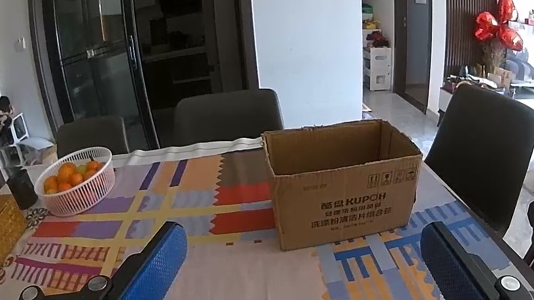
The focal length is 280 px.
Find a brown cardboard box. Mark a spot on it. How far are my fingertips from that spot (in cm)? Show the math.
Where the fingertips would meet: pixel (302, 217), depth ≈ 13.1 cm
Brown cardboard box: pixel (346, 180), depth ≈ 39.2 cm
Forward = object depth − fingertip depth = 39.2 − 13.1 = 26.1 cm
Right of the fingertips ≈ 6.1 cm
Down from the fingertips ≈ 1.7 cm
Straight-line distance = √(forward² + right² + down²) = √(26.1² + 6.1² + 1.7²) = 26.9 cm
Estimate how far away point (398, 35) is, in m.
3.405
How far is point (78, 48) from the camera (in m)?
1.367
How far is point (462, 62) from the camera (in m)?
2.403
